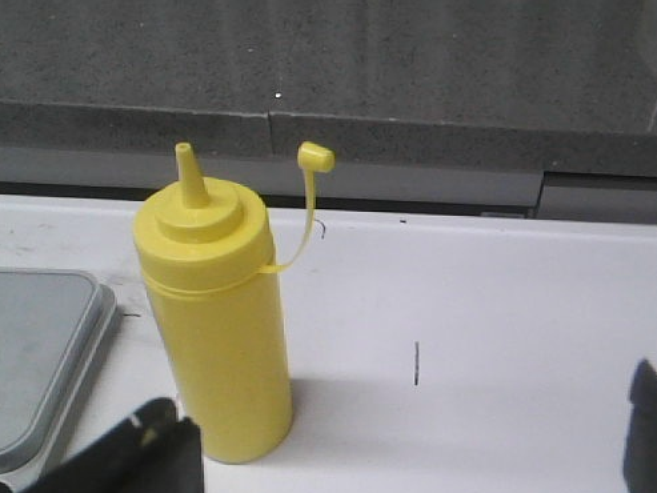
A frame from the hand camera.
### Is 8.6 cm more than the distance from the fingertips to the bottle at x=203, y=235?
Nope.

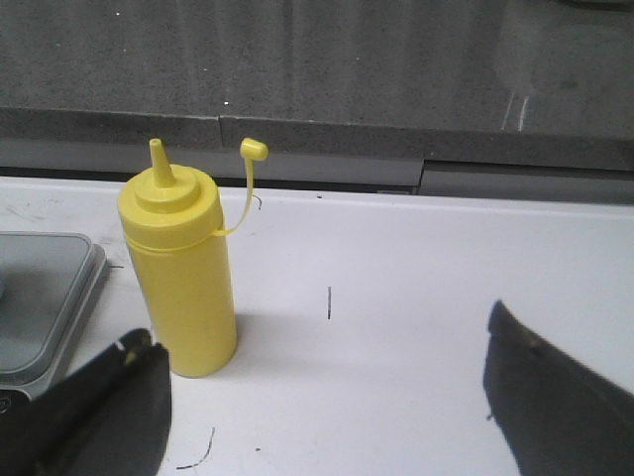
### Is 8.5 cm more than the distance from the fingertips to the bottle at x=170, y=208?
Nope.

